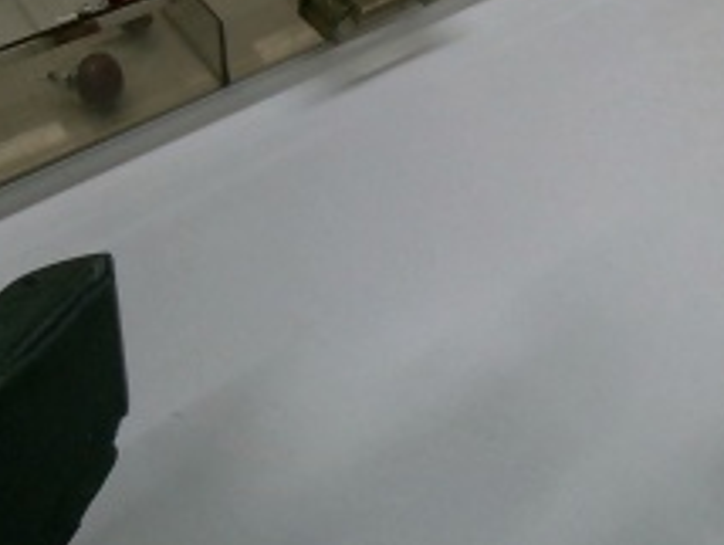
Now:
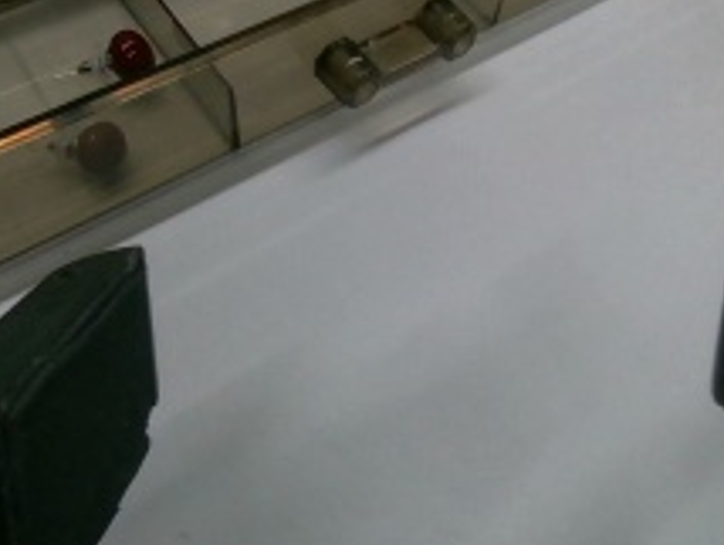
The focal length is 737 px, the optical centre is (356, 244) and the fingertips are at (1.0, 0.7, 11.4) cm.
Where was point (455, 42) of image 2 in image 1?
out of view
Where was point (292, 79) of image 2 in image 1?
[277, 16]
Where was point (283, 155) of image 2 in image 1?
[271, 91]
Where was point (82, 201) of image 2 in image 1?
[82, 128]
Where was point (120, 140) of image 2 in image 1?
[117, 73]
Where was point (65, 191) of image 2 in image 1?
[66, 119]
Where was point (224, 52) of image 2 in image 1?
out of view
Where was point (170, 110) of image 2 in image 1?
[164, 50]
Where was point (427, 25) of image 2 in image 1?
out of view
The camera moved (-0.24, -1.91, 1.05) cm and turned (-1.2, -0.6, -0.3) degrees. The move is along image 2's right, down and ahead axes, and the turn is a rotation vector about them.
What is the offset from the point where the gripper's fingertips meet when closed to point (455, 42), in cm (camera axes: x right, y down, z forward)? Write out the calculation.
Same point in image 1: out of view, so can't triangulate
Depth ≈ 15.3 cm
Right of the camera = (x − centre x) × depth ÷ focal length = (455 − 356) × 15.3 ÷ 737 = 2.1 cm
Down from the camera = (y − centre y) × depth ÷ focal length = (42 − 244) × 15.3 ÷ 737 = -4.2 cm
From the fingertips = (right, down, depth) − fingertips = (2.1, -4.2, 15.3) − (1.0, 0.7, 11.4) = (1.1, -4.9, 3.9) cm
Would the fingertips close on that exact spot? no
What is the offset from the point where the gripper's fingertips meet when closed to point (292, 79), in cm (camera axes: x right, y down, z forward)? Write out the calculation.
Same point in image 1: (277, 16)
Lens distortion: small
Without the rotation = (277, 16) rotated by (1.2, 0.6, 0.3) degrees = (286, -1)
Parallax in y = -1 − 79 = -80 px
Pixels from centre = -1 − 244 = -245 px
Depth = (focal length × move down − pixels from centre × move ahead) ÷ parallax = (737 × (-1.91) − (-245) × 1.05) ÷ (-80) = (-1407.67 − (-257.25)) ÷ (-80) = -1150.42 ÷ (-80) = 14.4 cm
Right of the camera = (x − centre x) × depth ÷ focal length = (292 − 356) × 14.4 ÷ 737 = -1.3 cm
Down from the camera = (y − centre y) × depth ÷ focal length = (79 − 244) × 14.4 ÷ 737 = -3.2 cm
From the fingertips = (right, down, depth) − fingertips = (-1.3, -3.2, 14.4) − (1.0, 0.7, 11.4) = (-2.3, -3.9, 3.0) cm
Would the fingertips close on that exact spot? no
